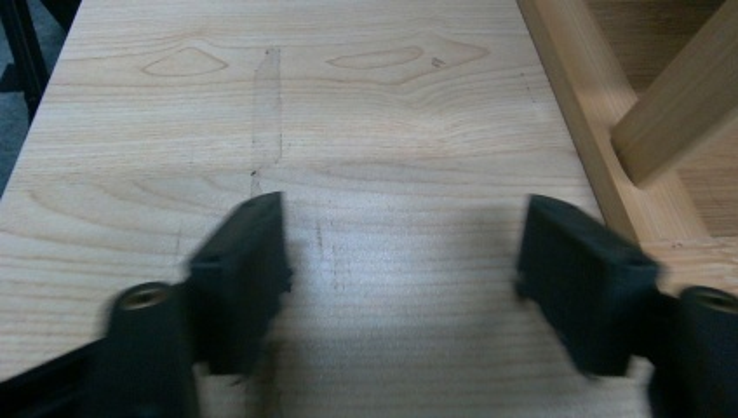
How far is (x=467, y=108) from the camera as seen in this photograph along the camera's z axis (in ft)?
0.431

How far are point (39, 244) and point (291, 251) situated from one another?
72mm

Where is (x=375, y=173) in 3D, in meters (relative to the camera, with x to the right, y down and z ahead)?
(0.002, -0.011, 0.118)

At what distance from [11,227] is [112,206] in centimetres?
2.8

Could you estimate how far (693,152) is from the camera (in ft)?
0.301

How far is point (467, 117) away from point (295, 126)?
0.192 ft

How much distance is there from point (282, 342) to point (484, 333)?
0.051 m

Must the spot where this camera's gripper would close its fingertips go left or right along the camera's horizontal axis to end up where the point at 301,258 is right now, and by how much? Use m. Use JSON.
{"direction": "left", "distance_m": 0.028}

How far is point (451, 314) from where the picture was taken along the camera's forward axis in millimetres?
98

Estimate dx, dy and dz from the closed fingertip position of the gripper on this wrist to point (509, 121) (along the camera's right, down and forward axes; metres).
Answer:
(0.038, -0.038, 0.015)

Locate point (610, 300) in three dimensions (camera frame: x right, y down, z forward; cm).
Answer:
(4.1, 1.5, 6.3)

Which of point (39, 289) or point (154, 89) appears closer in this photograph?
point (39, 289)

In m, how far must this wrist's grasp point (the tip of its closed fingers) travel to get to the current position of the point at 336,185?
0.025

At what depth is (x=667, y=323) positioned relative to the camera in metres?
0.060

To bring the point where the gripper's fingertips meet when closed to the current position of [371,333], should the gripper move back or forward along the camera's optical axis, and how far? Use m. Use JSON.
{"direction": "back", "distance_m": 0.018}

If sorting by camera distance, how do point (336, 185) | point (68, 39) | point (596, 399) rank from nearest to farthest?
point (596, 399) < point (336, 185) < point (68, 39)

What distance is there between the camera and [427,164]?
12.0 centimetres

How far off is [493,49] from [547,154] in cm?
5.1

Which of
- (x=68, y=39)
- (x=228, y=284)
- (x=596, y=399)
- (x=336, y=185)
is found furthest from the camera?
(x=68, y=39)

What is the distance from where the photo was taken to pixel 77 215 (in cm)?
11.0

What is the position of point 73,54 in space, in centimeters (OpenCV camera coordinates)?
(-11.4, -6.0, 14.5)

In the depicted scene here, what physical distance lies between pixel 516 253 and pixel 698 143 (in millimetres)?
49

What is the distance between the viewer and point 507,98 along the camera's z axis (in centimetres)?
13.4

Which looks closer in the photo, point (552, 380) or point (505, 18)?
point (552, 380)

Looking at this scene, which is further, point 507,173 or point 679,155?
point 507,173

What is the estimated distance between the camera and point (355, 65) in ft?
0.463

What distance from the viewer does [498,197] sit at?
0.114 metres
